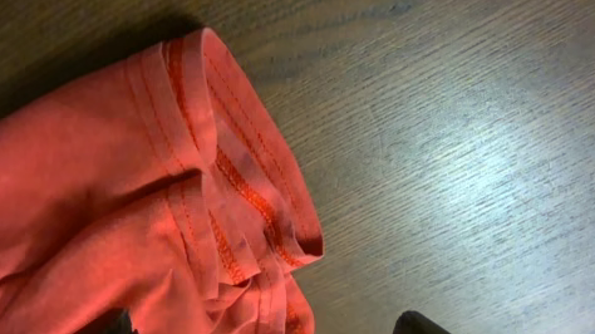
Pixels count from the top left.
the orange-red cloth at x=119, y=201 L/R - left
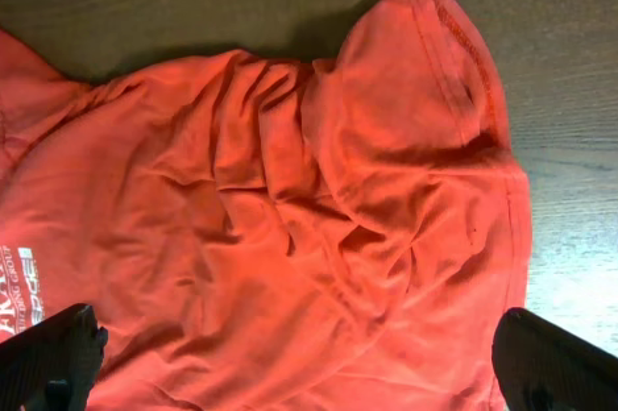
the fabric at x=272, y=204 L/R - left
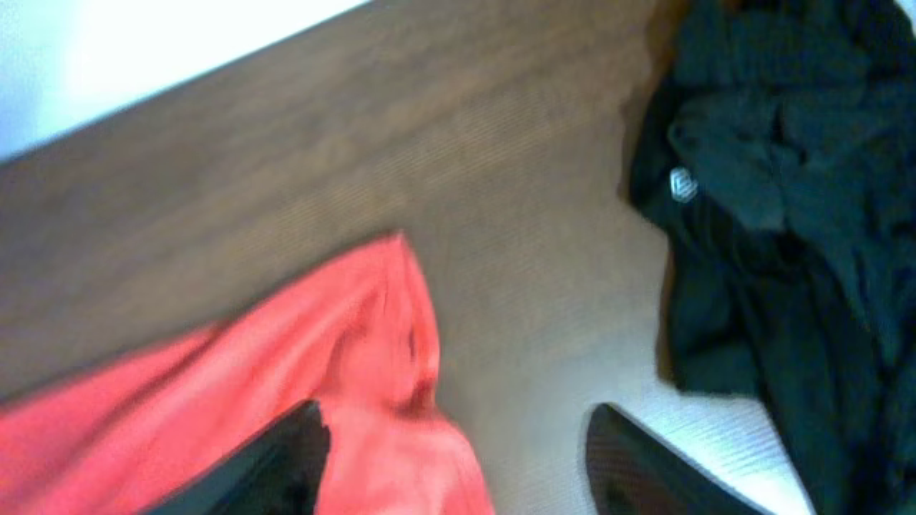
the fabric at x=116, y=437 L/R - left
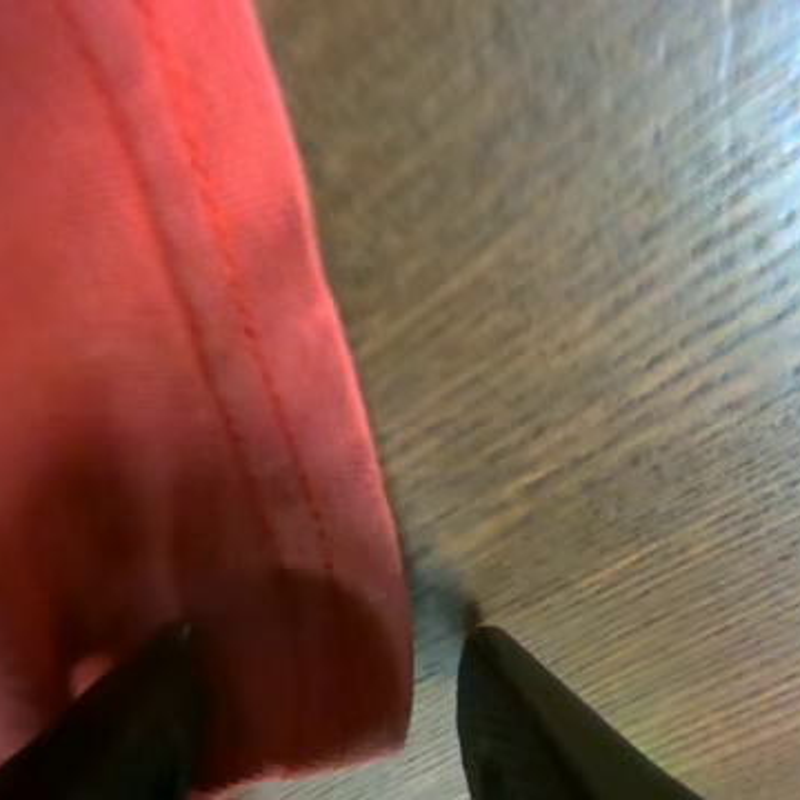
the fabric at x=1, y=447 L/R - left
